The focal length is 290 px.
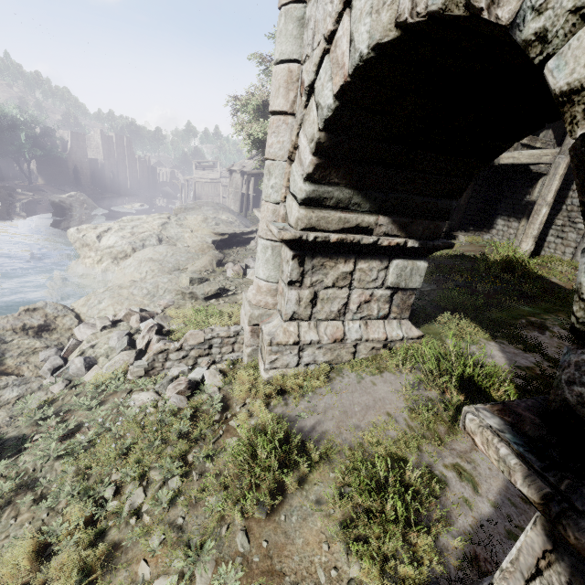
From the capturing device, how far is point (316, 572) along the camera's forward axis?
2.58m

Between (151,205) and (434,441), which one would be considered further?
(151,205)

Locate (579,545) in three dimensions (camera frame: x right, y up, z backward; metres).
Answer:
(0.77, -0.68, -0.79)

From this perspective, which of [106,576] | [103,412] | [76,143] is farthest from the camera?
[76,143]

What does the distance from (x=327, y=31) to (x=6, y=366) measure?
8747mm

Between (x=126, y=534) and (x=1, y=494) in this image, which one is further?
(x=1, y=494)

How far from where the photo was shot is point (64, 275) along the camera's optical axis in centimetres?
1423

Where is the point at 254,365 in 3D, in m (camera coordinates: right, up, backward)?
(-0.73, -1.40, -5.63)

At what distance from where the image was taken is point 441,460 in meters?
3.45

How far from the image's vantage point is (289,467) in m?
3.55

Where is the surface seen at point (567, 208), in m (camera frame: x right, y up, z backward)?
(10.20, 3.11, -10.86)

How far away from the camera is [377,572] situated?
8.11ft

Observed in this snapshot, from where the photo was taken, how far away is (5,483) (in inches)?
153

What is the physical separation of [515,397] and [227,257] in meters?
12.5

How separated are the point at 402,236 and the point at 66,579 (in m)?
5.57

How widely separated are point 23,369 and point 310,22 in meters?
8.68

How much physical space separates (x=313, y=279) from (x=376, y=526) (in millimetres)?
3174

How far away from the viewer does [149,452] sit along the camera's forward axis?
12.5 feet

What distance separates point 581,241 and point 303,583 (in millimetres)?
13388

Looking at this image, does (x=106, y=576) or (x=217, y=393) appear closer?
(x=106, y=576)

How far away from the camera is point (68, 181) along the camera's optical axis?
55.5 m

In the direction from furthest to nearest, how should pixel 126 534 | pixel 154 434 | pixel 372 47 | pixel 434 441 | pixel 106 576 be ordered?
pixel 154 434 > pixel 434 441 > pixel 126 534 > pixel 106 576 > pixel 372 47

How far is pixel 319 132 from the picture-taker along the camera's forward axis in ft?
10.9
